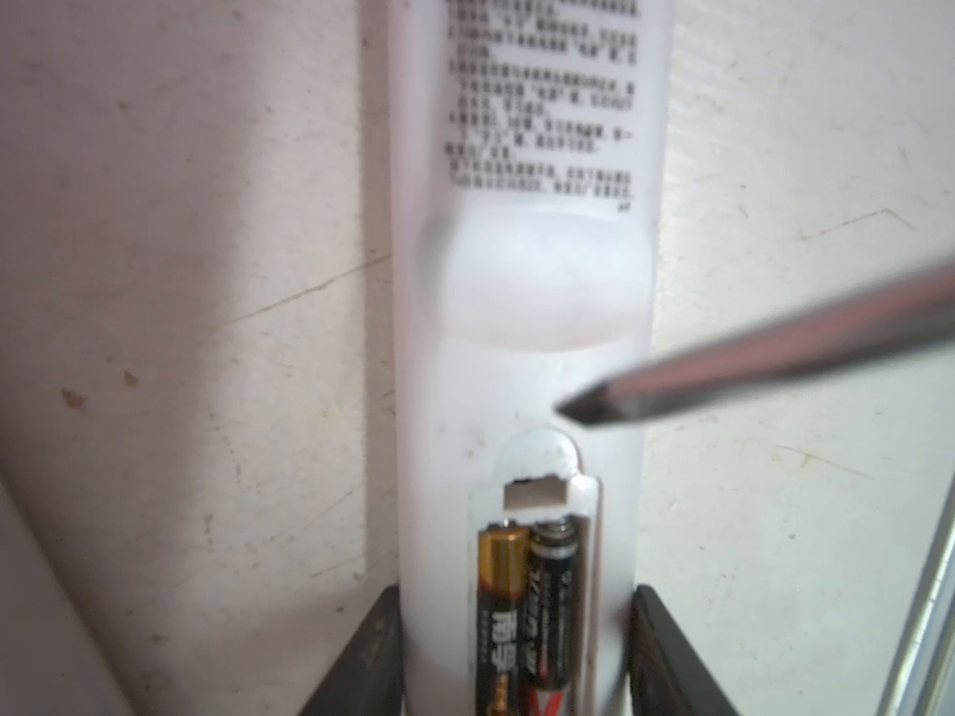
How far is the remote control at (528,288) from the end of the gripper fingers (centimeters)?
7
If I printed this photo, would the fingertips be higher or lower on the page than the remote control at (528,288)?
lower
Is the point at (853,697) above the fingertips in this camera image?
no
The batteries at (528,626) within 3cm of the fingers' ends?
yes
